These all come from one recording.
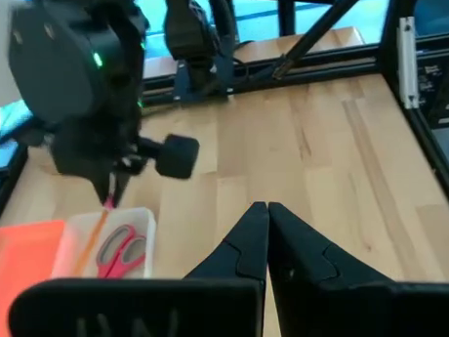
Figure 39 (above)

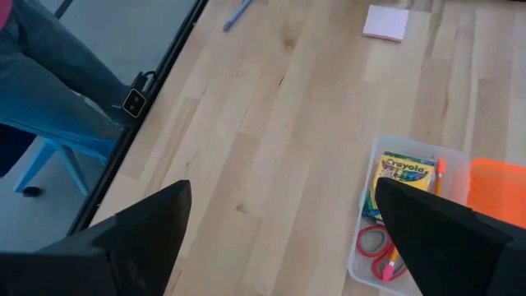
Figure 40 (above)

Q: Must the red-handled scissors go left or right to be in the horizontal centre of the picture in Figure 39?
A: right
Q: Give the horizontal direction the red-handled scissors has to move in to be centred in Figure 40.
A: left
